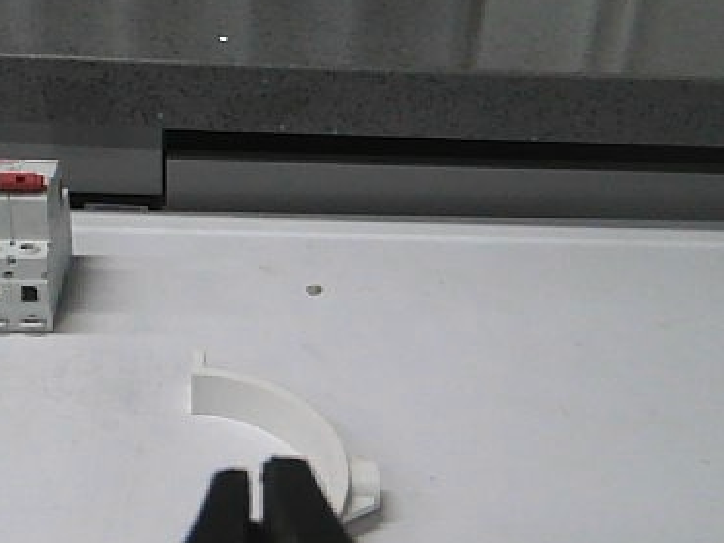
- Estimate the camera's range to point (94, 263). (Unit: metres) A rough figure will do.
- 0.51 metres
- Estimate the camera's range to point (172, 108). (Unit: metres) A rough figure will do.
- 0.53 metres
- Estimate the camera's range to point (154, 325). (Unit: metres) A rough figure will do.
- 0.46 metres
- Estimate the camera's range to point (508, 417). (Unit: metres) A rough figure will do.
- 0.43 metres
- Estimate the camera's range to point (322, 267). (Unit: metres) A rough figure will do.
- 0.53 metres
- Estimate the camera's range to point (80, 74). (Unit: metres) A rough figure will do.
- 0.51 metres
